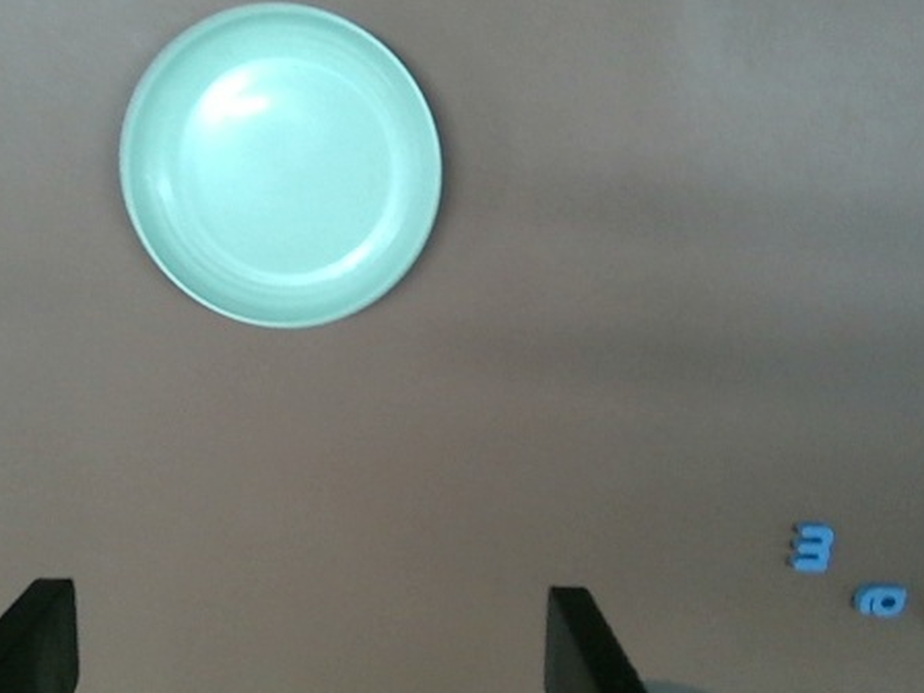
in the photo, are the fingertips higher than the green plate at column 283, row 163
No.
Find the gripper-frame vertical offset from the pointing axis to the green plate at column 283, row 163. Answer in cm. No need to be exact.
13 centimeters up.
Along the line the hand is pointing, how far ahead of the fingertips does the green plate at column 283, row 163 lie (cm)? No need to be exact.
37 centimeters.
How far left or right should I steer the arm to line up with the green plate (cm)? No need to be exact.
4 centimeters to the left.
